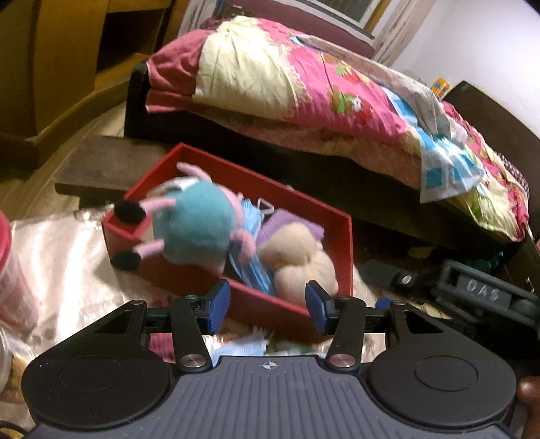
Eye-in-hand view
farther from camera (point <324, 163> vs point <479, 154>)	point <479, 154>
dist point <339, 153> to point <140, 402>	56 centimeters
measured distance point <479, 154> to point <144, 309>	181 centimeters
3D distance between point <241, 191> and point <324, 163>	25 centimeters
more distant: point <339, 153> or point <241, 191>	point <339, 153>
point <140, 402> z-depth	4 centimeters
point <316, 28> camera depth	196 centimeters
